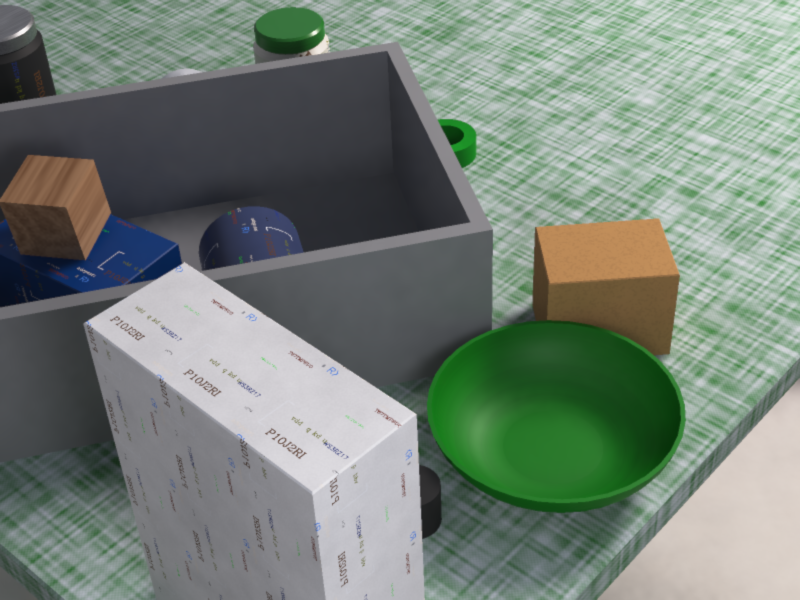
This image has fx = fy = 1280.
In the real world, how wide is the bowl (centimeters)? 16.2
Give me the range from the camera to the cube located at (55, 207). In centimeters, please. 87.5
